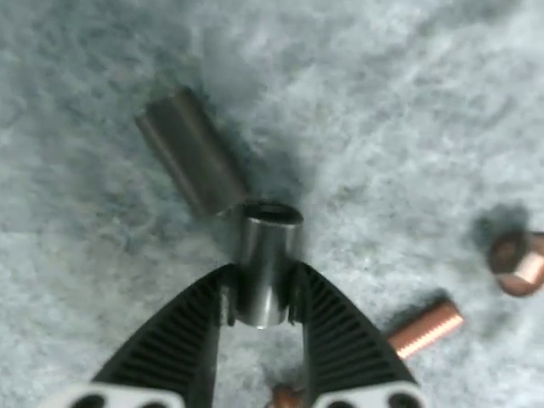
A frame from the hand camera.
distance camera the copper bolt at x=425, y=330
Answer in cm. 12.1 cm
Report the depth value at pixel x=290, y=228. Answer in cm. 10.6 cm
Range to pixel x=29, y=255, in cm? 12.9 cm
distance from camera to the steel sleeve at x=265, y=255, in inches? 4.3 in
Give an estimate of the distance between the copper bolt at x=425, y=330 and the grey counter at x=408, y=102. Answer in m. 0.070 m
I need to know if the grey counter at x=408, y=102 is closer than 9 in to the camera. yes
